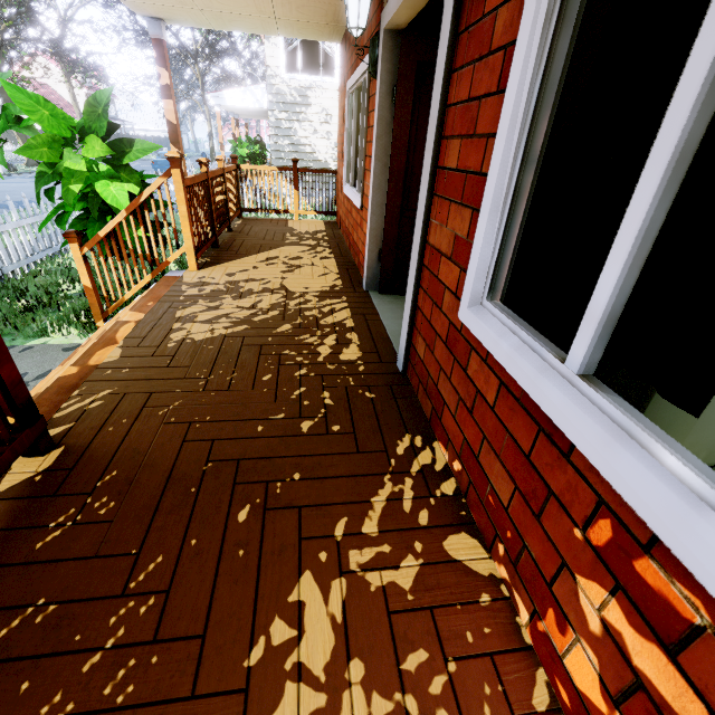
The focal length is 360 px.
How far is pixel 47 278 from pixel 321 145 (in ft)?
36.1

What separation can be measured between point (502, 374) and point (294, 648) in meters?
1.09

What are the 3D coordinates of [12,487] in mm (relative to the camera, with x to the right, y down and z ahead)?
(-1440, 544, 1493)

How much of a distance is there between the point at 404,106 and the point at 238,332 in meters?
2.31

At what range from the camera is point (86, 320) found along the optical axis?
4.48m

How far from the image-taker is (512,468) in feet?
3.95

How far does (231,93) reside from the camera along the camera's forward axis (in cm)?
1250

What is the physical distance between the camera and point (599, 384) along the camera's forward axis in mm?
898

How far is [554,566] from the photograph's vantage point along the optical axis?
1.00m

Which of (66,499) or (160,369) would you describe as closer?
(66,499)

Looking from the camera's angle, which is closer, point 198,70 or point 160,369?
point 160,369

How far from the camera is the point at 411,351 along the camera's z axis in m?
2.31

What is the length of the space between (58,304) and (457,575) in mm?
5797

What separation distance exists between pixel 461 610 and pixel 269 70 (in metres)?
15.8

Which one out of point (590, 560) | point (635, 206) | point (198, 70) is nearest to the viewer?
point (635, 206)

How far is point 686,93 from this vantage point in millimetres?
647

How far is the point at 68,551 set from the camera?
1280 mm

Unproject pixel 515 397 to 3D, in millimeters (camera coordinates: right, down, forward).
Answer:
(520, 131, 1177)

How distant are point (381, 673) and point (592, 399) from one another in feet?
3.17

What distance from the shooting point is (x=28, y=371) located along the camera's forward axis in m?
3.54

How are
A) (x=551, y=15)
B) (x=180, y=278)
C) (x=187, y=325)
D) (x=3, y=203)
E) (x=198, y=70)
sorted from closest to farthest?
(x=551, y=15) → (x=187, y=325) → (x=180, y=278) → (x=3, y=203) → (x=198, y=70)

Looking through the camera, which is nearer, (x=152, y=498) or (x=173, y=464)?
(x=152, y=498)

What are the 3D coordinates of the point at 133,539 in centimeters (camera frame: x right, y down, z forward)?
(-84, 68, 133)
